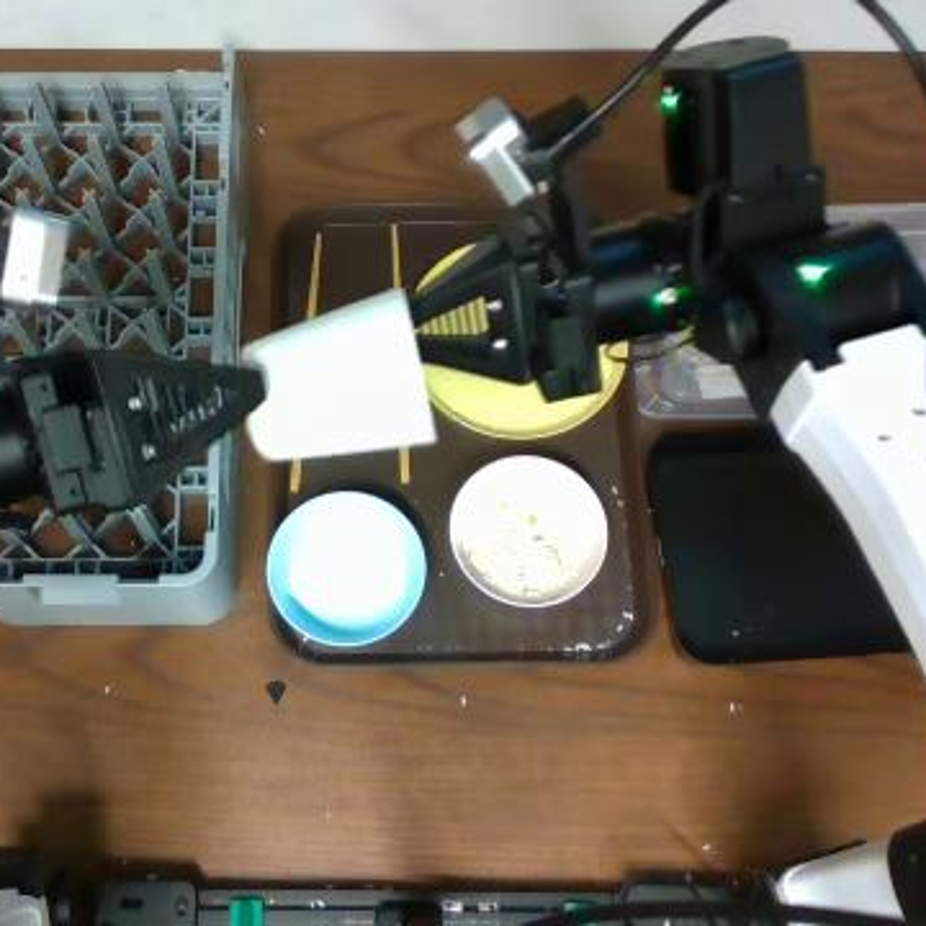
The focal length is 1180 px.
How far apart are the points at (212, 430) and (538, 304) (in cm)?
17.5
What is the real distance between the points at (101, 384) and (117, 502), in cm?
4.8
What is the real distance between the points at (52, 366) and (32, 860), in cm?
34.4
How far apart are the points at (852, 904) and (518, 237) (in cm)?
37.7
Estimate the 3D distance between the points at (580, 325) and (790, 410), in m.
0.106
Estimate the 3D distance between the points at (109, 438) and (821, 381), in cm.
29.0
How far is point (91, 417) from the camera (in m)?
0.469
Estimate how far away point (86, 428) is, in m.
0.470
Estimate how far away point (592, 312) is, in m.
0.540
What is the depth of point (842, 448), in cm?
47.9
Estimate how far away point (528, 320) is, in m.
0.569
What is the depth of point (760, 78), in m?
0.505
